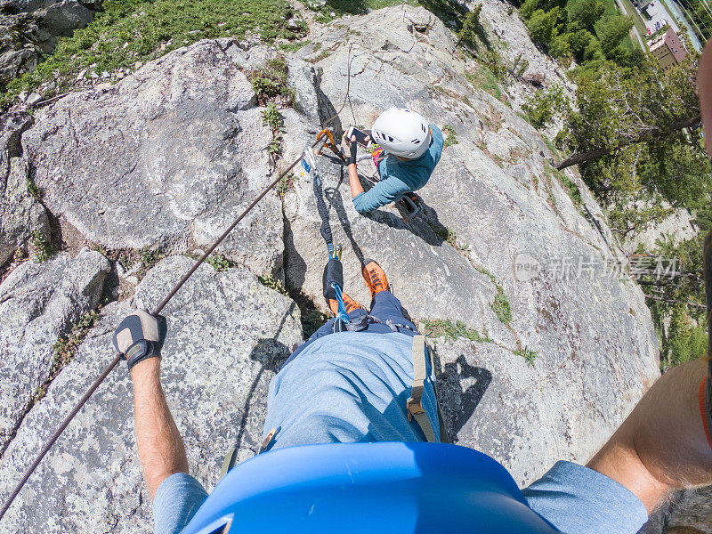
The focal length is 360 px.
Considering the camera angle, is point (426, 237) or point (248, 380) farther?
point (426, 237)

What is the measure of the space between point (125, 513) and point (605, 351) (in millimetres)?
8156

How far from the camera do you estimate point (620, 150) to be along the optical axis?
1212cm

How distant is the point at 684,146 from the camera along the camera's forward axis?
13742 millimetres

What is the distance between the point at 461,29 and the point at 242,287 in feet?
71.4

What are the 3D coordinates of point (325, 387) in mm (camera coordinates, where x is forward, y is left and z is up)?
(2139, 185, -726)

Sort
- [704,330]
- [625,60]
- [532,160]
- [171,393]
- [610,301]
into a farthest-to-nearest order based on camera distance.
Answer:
[625,60] > [704,330] > [532,160] > [610,301] > [171,393]

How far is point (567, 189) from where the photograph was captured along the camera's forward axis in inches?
436

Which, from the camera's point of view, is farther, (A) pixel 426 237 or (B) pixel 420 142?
(A) pixel 426 237

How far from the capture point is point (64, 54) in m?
6.99

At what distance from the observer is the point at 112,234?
4.46 m

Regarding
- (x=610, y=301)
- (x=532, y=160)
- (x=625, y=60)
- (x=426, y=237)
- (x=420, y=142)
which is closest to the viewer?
(x=420, y=142)

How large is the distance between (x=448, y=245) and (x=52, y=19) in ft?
30.5

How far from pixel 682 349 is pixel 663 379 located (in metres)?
18.2

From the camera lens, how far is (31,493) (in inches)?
123

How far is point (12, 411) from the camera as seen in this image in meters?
3.36

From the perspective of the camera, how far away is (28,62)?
6672mm

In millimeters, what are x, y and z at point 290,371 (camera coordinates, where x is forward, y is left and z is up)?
(2857, 526, -841)

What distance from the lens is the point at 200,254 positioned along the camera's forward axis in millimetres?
4473

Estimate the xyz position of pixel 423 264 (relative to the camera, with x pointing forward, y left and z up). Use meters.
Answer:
(5.76, -1.09, 0.04)

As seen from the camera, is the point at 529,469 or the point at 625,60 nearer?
the point at 529,469

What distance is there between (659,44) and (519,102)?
3155cm

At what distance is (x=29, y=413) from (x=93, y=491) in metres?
1.00
